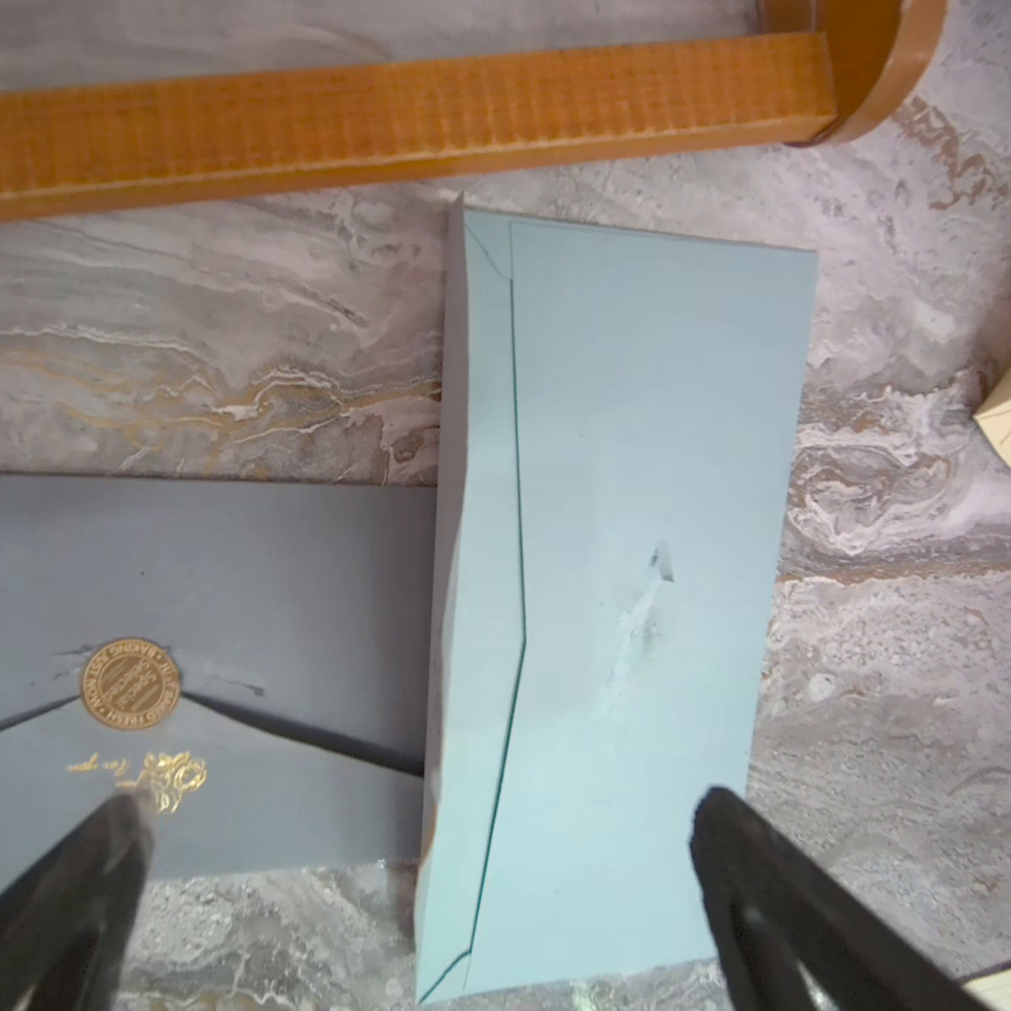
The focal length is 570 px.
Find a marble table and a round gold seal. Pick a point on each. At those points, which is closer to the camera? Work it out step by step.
Marble table: pixel (932, 701), depth ≈ 20.3 cm
Round gold seal: pixel (131, 682), depth ≈ 15.4 cm
Comparison: 15.4 < 20.3
Closer: round gold seal
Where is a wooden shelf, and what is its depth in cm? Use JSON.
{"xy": [232, 141], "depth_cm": 11.4}
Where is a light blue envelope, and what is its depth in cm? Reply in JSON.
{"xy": [626, 568], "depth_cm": 17.3}
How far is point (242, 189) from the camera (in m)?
0.119
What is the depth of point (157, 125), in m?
0.112
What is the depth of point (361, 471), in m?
0.155
